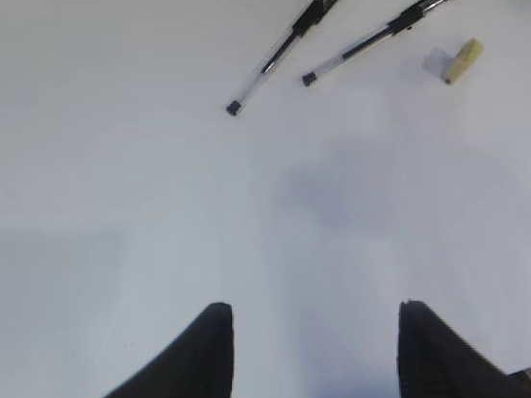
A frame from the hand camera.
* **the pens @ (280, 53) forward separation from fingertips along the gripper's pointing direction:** 28.1 centimetres.
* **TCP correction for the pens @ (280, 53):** Left by 2.6 centimetres; up by 5.5 centimetres.
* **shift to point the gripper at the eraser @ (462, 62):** Right by 10.9 centimetres; up by 4.9 centimetres.
